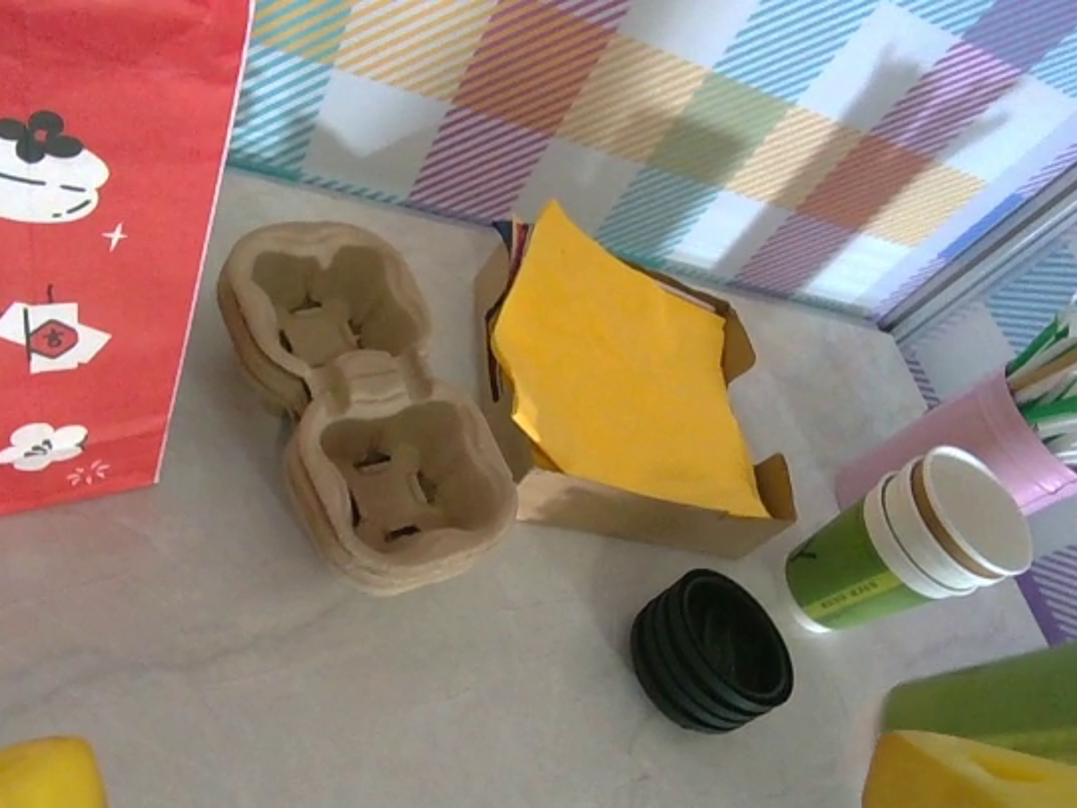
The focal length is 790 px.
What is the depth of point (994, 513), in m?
0.481
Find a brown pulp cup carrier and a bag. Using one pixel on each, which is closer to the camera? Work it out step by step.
Brown pulp cup carrier: at (399, 483), depth ≈ 43.6 cm
Bag: at (40, 138), depth ≈ 21.8 cm
Comparison: 21.8 < 43.6
Answer: bag
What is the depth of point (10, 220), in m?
0.235
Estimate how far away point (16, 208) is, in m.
0.233
